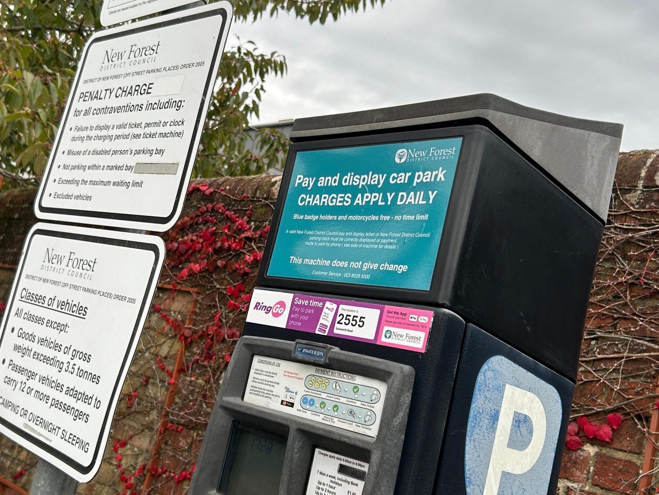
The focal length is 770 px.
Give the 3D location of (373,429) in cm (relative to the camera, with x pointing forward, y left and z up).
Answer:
(153, -9, -36)

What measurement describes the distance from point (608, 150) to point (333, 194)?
715 mm

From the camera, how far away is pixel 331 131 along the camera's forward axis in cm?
188

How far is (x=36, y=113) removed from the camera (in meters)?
4.43

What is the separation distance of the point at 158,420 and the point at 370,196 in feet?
8.72

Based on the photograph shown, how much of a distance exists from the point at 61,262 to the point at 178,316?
262 cm

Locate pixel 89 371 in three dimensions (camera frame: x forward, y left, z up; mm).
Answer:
(1395, 443, -229)

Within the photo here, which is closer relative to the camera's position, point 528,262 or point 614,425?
point 528,262

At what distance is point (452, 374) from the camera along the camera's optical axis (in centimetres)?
153

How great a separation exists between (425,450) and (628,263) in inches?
60.7

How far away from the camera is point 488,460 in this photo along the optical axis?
1631mm

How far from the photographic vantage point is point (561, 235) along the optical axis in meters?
1.86

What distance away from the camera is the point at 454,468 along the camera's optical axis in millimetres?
1537

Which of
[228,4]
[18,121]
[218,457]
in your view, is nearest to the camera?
[228,4]

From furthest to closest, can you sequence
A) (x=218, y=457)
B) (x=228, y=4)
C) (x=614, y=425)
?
(x=614, y=425) → (x=218, y=457) → (x=228, y=4)

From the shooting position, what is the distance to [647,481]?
2.45m

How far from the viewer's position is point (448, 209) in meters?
1.58

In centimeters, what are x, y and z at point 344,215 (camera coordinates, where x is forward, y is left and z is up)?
(177, -3, 7)

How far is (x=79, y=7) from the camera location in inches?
238

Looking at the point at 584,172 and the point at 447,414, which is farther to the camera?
the point at 584,172

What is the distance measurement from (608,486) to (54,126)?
3.83 metres

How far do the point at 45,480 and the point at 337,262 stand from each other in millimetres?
759

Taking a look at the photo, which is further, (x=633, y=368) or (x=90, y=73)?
(x=633, y=368)
